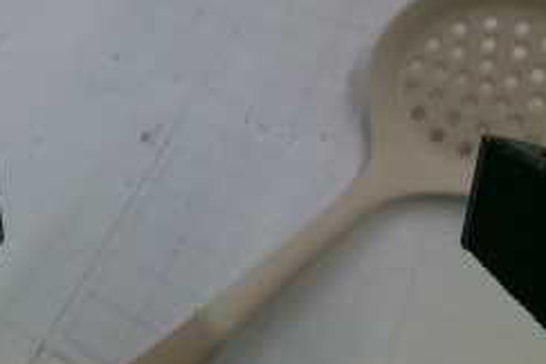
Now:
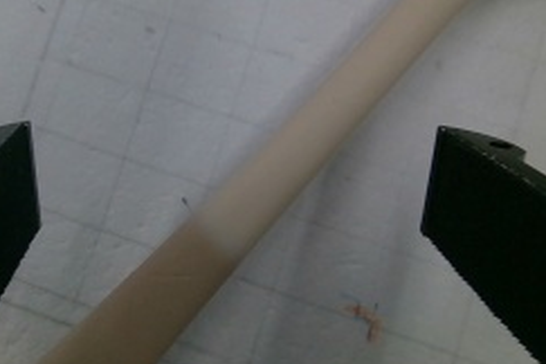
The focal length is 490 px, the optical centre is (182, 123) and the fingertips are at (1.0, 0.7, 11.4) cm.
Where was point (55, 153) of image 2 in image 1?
[119, 269]
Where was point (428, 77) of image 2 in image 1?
[353, 256]
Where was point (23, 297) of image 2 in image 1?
[79, 360]
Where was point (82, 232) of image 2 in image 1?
[126, 321]
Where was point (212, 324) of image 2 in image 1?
out of view
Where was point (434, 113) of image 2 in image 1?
[357, 277]
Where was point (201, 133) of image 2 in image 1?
[210, 270]
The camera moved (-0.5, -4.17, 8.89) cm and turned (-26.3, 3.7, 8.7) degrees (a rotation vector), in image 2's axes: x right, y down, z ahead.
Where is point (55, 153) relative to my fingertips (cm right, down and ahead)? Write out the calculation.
Same point in image 1: (119, 269)
Lens distortion: small
With the camera's turn undone = (119, 269) rotated by (26.3, -3.7, -8.7) degrees = (94, 50)
Parallax in y = 50 - 153 = -103 px
Pixels from centre = 50 - 123 = -73 px
Depth = (focal length · move down - pixels from centre · move ahead) / parallax = (490 · (-4.17) - (-73) · 8.89) / (-103) = (-2043.3 - (-648.97)) / (-103) = -1394.33 / (-103) = 13.5 cm
Right of the camera = (x - centre x) · depth / focal length = (55 - 182) · 13.5 / 490 = -3.5 cm
Down from the camera = (y - centre y) · depth / focal length = (153 - 123) · 13.5 / 490 = 0.8 cm
Offset = (right, down, depth) - fingertips = (-3.5, 0.8, 13.5) - (1.0, 0.7, 11.4) = (-4.5, 0.1, 2.1) cm
Between the fingers? no
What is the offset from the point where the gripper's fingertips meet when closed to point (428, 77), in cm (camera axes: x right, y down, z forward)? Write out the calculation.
Same point in image 1: (353, 256)
Lens distortion: small
With the camera's turn undone = (353, 256) rotated by (26.3, -3.7, -8.7) degrees = (318, 3)
Parallax in x = 318 - 428 = -110 px
Pixels from centre = 318 - 182 = 136 px
Depth = (focal length · move right - pixels from centre · move ahead) / parallax = (490 · (-0.5) - 136 · 8.89) / (-110) = (-245 - 1209.04) / (-110) = -1454.04 / (-110) = 13.2 cm
Right of the camera = (x - centre x) · depth / focal length = (428 - 182) · 13.2 / 490 = 6.6 cm
Down from the camera = (y - centre y) · depth / focal length = (77 - 123) · 13.2 / 490 = -1.2 cm
Offset = (right, down, depth) - fingertips = (6.6, -1.2, 13.2) - (1.0, 0.7, 11.4) = (5.6, -1.9, 1.8) cm
Between the fingers? no
